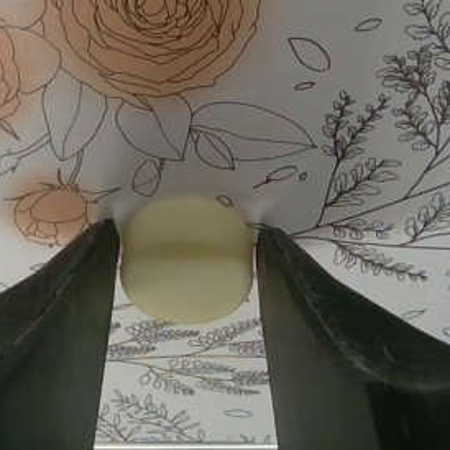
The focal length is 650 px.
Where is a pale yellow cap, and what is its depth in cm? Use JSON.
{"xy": [186, 265], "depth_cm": 14.2}
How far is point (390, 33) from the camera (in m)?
0.12
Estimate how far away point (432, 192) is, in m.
0.14
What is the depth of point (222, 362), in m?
0.18
